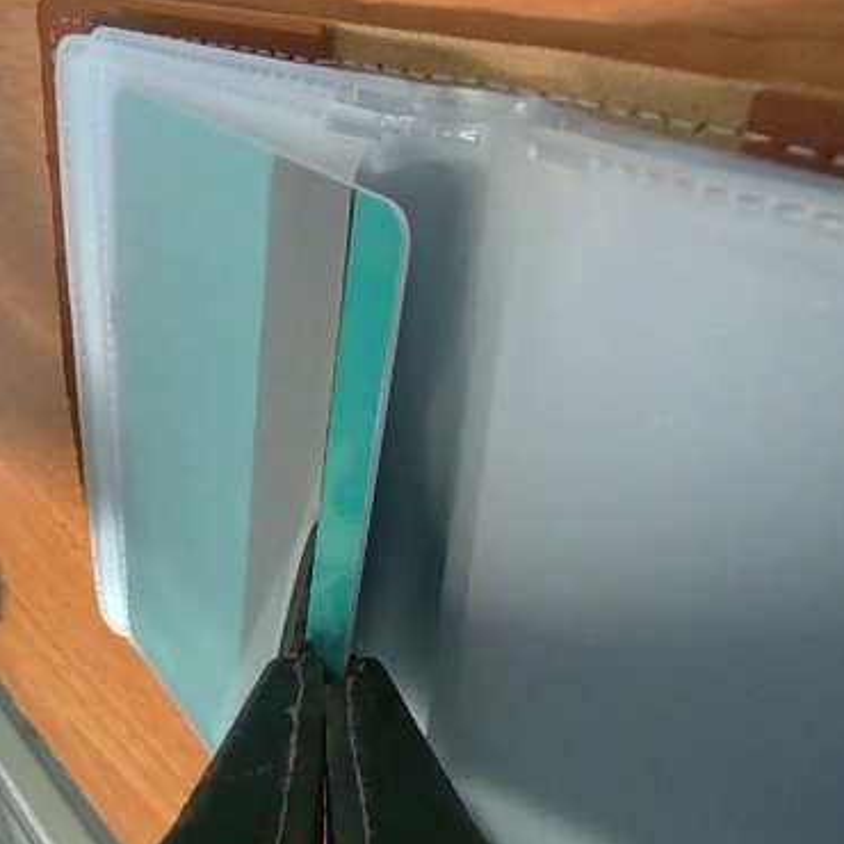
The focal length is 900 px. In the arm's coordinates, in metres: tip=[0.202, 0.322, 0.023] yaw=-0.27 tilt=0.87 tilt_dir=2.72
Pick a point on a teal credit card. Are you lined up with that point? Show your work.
Teal credit card: pixel (252, 295)
Where the gripper would land if lowered straight down: (325, 703)
Error right in the image ≈ -0.018 m
Error up in the image ≈ 0.041 m
Image right, in the arm's axes = (cos(yaw), sin(yaw)) = (cos(-0.27), sin(-0.27)) = (0.964, -0.267)
Image up, in the arm's axes = (-sin(yaw), cos(yaw)) = (0.267, 0.964)
Move = error right · image right + error up · image up = -0.018 · (0.964, -0.267) + 0.041 · (0.267, 0.964) = (-0.006, 0.044) m
Goal = tip + move = (0.202, 0.322) + (-0.006, 0.044) = (0.196, 0.366) m
Distance to move = √((-0.006)² + 0.044²) = 0.044 m
Lined up (within 0.02 m)? 0.044 ≥ 0.02, so no
